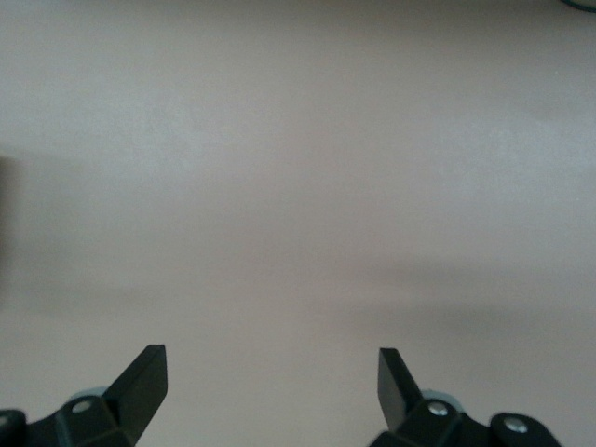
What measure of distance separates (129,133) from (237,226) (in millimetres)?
218

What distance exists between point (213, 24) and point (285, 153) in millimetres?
218

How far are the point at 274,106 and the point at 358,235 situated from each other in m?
0.235

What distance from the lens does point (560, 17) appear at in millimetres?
529

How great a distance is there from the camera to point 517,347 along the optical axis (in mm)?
581

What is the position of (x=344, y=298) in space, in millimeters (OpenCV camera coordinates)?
(70, 117, 574)

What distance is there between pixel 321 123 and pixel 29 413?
26.60 inches

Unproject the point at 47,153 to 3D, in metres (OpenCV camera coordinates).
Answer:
(-0.393, -0.111, 0.554)

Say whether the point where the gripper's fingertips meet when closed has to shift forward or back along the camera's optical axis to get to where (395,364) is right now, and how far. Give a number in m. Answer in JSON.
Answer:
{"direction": "back", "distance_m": 0.034}

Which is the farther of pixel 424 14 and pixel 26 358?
pixel 26 358

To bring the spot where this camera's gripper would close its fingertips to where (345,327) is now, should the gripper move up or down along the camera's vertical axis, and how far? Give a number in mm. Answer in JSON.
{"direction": "down", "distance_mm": 105}

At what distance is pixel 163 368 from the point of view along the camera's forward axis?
147 mm

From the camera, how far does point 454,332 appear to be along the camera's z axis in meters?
0.579

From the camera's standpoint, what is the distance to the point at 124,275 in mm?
573

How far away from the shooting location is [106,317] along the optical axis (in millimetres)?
580

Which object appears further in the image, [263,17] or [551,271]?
[551,271]

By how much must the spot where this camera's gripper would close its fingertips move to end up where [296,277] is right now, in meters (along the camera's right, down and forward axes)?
(0.005, 0.023, 0.408)

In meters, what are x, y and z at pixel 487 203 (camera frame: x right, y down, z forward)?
(0.291, -0.033, 0.558)

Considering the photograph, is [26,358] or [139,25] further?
[26,358]

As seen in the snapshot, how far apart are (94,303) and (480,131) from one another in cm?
66.6

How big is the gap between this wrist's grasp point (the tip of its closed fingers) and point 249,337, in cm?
44.2

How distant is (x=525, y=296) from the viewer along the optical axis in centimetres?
57.2

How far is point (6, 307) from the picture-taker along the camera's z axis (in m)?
0.579

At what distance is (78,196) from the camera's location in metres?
0.560

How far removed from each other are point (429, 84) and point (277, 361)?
495 millimetres
